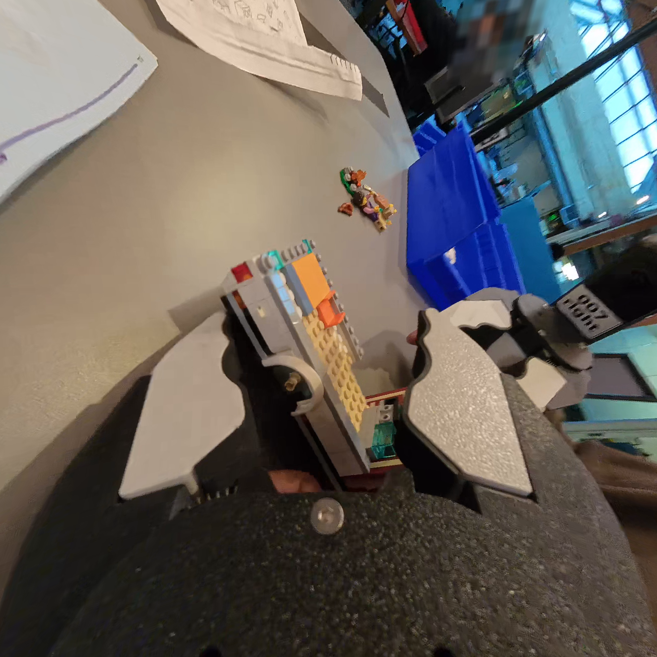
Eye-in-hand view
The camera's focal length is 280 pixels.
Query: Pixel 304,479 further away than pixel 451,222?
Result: No.
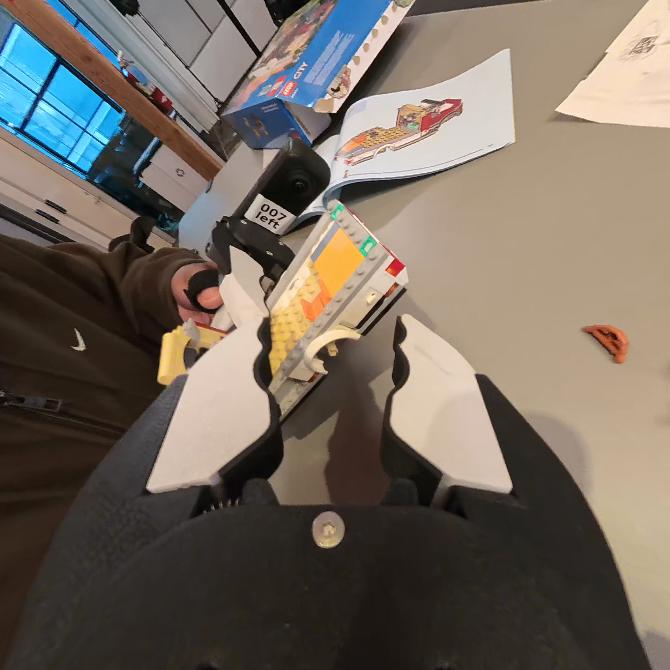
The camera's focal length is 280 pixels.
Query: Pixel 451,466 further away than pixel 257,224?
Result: No.
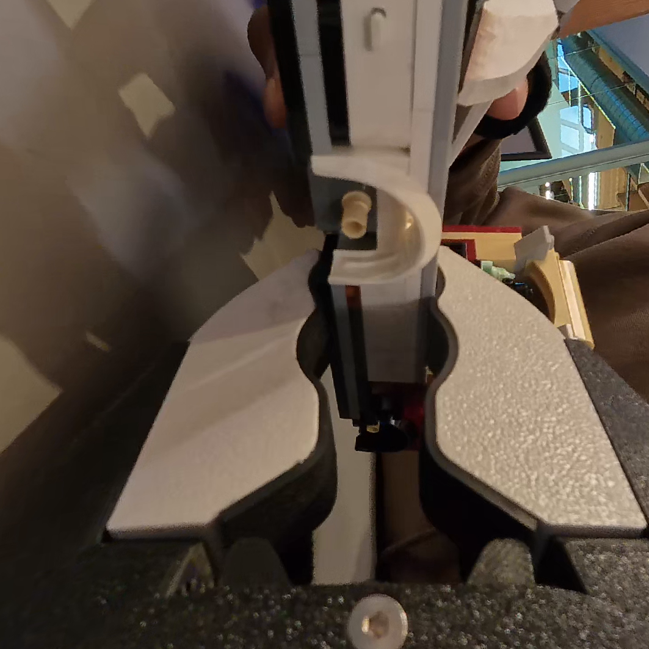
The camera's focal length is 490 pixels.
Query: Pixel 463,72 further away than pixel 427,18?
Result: Yes.
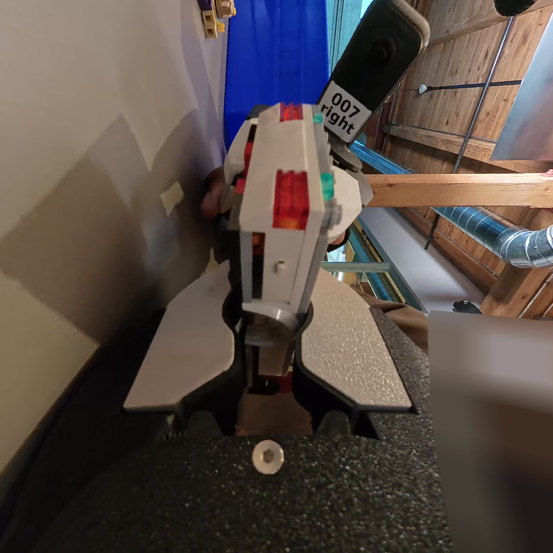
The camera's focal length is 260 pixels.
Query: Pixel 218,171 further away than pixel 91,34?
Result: Yes.
